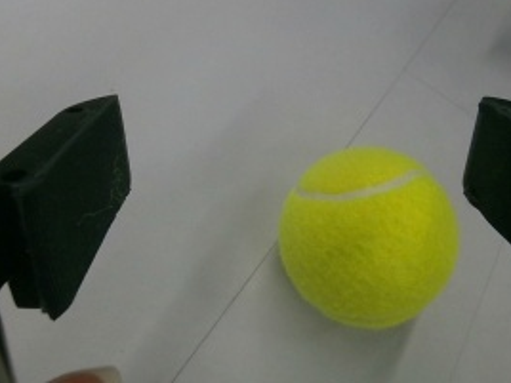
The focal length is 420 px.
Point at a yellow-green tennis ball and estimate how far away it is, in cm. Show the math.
Location: (367, 223)
Endpoints: (305, 173), (431, 300)
Size in the image = √((431 − 305)² + (300 − 173)²) = 179 px
Physical size ≈ 6.1 cm
Distance = focal length × physical size / size in the image = 420 × 6.1 / 179 = 14.3 cm
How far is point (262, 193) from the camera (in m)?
0.197
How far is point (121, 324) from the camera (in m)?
0.158
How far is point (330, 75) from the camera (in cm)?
24.4
